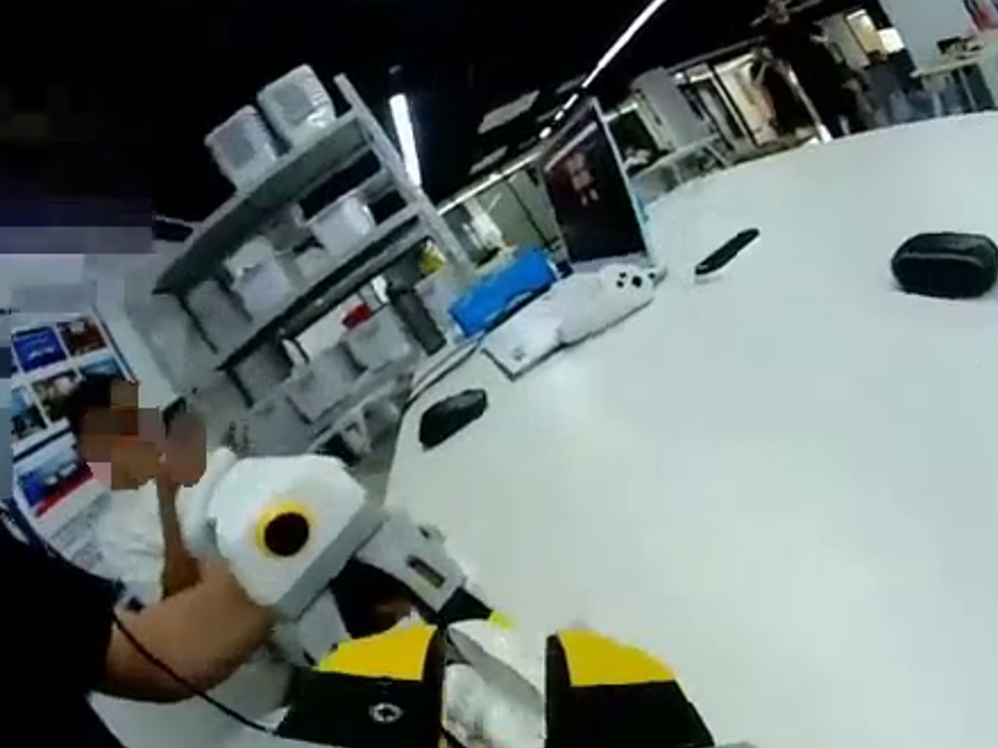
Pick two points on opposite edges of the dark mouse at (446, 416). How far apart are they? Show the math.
True size: about 9.5 cm
Opposite edges: (418, 436), (484, 392)
Size in pixels = sqrt((484 - 418)^2 + (436 - 392)^2) = 79 px
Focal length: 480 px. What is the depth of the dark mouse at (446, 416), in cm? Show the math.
Distance = focal length * true size / size in pixels = 480 * 9.5 / 79 = 57.7 cm
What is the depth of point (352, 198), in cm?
202.6
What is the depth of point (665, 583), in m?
0.197
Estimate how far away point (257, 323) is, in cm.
199.6
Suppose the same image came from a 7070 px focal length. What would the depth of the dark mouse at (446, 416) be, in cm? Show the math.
Distance = focal length * true size / size in pixels = 7070 * 9.5 / 79 = 850.2 cm
